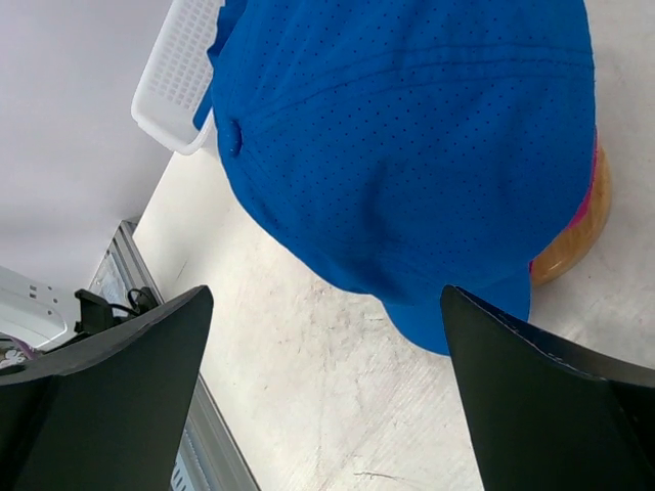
If a bug swapped left and right in a detector, which object would it wrongly call the right one, the round tan wooden disc at column 574, row 242 or the blue hat at column 405, row 140?
(1) the round tan wooden disc
(2) the blue hat
(2) the blue hat
If the gripper closed right now aiming at the round tan wooden disc at column 574, row 242, on which side of the round tan wooden disc at column 574, row 242, from the camera's view, would the gripper close, left or right?
(1) left
(2) right
(1) left
